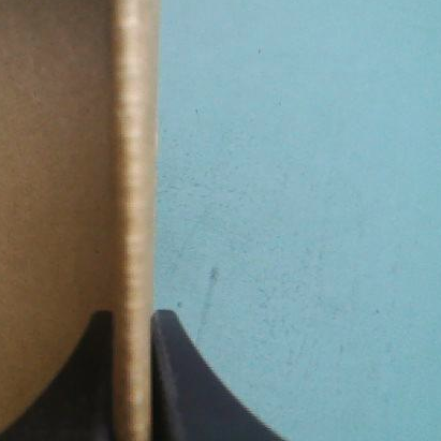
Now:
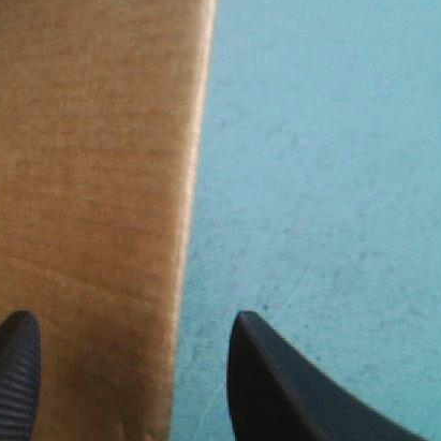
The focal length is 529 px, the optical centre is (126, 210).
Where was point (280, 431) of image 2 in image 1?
on the gripper
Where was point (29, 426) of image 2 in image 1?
on the gripper
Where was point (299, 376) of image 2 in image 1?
on the gripper
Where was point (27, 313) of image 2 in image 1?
on the gripper
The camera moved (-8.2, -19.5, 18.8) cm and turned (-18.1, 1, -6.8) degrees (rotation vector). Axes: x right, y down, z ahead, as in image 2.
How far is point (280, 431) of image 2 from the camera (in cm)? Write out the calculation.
Same point in image 1: it moves with the camera, so can't triangulate
Depth by eye ≈ 8.7 cm
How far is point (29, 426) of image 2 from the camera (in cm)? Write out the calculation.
Same point in image 1: it moves with the camera, so can't triangulate
Depth by eye ≈ 11.0 cm
